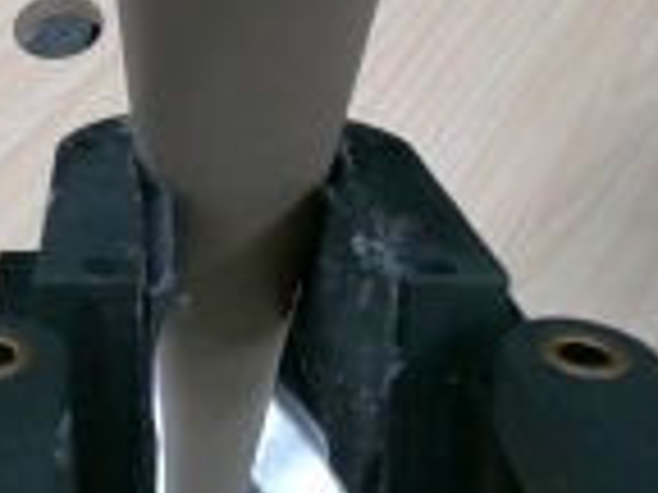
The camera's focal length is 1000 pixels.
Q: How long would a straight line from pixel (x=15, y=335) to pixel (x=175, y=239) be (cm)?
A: Roughly 2.8 cm.
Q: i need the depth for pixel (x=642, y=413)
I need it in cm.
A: Roughly 7.0 cm.
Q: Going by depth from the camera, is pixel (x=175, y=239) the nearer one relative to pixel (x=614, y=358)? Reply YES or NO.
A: NO.
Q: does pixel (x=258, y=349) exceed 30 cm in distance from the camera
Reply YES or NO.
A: NO.
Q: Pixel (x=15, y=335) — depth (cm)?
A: Roughly 7.1 cm.
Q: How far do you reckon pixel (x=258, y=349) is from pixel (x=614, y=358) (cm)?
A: Roughly 5.7 cm.
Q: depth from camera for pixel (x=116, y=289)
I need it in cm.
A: Roughly 7.5 cm.
